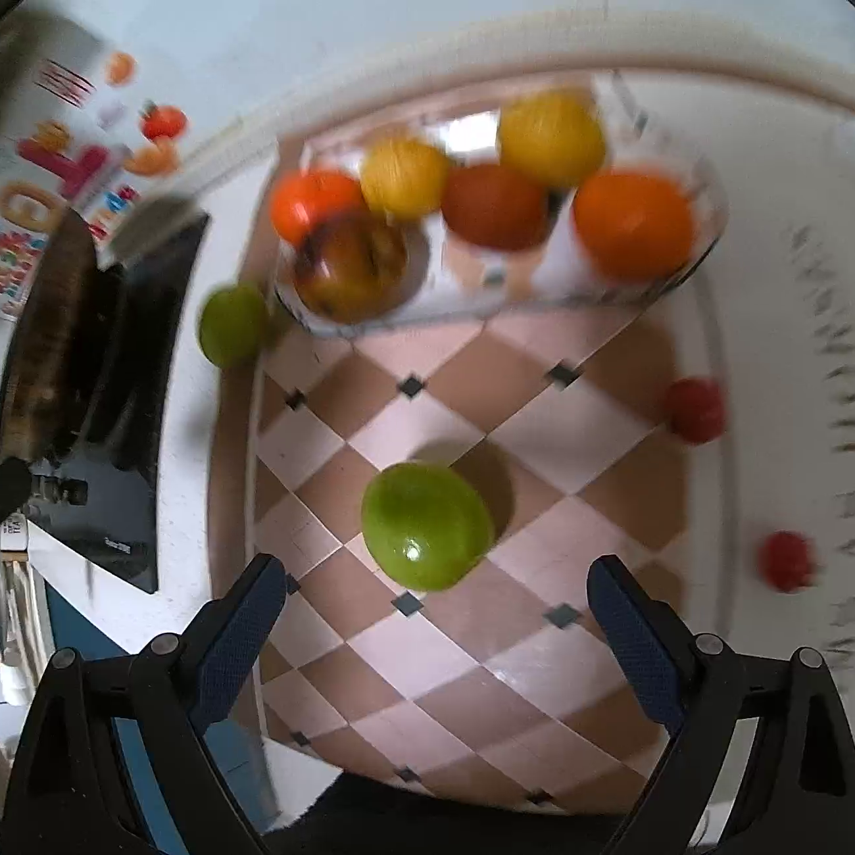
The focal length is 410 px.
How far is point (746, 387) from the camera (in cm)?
16.1
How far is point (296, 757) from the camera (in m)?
0.893
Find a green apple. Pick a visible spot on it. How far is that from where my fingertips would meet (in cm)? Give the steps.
Where the fingertips would meet: at (439, 559), depth: about 12.9 cm
Green apple: at (427, 552), depth: about 16.1 cm
Ahead = object depth - fingertip depth = 16.1 - 12.9 = 3.2 cm
Right of the fingertips: about -0.5 cm
Down from the fingertips: about 0.6 cm
Distance = sqrt(ahead^2 + right^2 + down^2) = sqrt(3.2^2 + (-0.5)^2 + 0.6^2) = 3.3 cm
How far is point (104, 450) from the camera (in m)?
0.359
